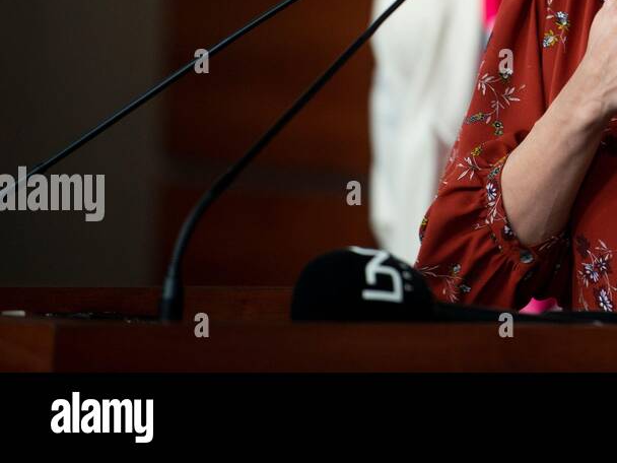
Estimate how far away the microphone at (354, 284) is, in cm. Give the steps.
Edges: (290, 297), (434, 297)
True size across the view ≈ 10.3 cm
Apparent size = 434 - 290 = 144 px
Focal length ≈ 4070 px
Distance = focal length * true size / apparent size = 4070 * 10.3 / 144 = 291.1 cm
